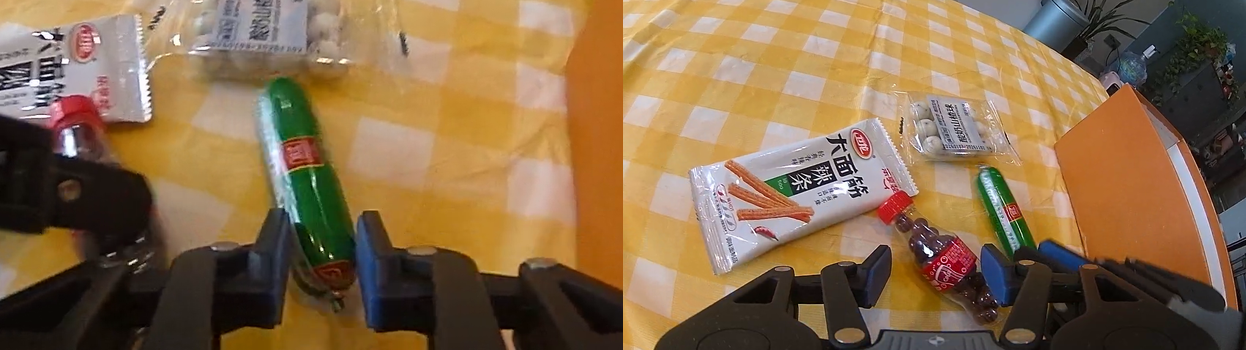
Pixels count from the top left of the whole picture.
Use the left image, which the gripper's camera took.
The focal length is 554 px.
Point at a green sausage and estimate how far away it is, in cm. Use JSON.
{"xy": [308, 188], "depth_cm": 14.8}
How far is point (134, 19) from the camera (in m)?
0.24
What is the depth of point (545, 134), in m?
0.22
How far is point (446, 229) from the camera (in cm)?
18.9
